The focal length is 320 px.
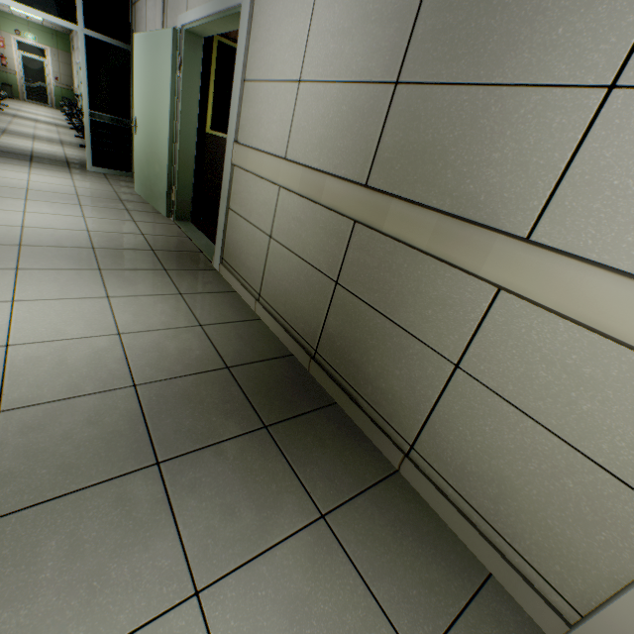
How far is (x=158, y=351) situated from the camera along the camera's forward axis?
1911 mm

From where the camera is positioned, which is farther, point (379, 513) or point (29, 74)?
point (29, 74)

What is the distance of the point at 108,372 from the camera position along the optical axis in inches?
65.5

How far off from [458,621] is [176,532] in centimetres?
101

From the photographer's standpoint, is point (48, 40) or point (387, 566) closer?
point (387, 566)

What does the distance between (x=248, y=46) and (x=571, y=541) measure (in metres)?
3.38

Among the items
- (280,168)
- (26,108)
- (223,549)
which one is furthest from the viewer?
(26,108)

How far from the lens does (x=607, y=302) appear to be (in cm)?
89

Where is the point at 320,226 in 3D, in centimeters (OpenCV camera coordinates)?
(2, -55, 191)

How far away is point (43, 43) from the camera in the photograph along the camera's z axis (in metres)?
14.9

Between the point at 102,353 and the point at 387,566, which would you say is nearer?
the point at 387,566

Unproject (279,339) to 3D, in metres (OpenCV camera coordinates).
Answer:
(-0.28, 0.17, 2.37)

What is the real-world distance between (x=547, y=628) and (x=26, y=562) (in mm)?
1719

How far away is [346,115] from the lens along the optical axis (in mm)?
1670

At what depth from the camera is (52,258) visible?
259 centimetres

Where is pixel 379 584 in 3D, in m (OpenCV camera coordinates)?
(0.22, 0.95, 1.12)

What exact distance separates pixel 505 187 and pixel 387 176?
0.55 metres

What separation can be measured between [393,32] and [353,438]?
193 cm

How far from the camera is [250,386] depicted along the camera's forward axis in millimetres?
1840

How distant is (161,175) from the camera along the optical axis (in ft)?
13.7

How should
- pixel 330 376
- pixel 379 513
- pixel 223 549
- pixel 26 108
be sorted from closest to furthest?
pixel 223 549, pixel 379 513, pixel 330 376, pixel 26 108

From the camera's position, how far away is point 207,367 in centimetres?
190

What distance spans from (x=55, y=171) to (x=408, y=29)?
5.98 meters
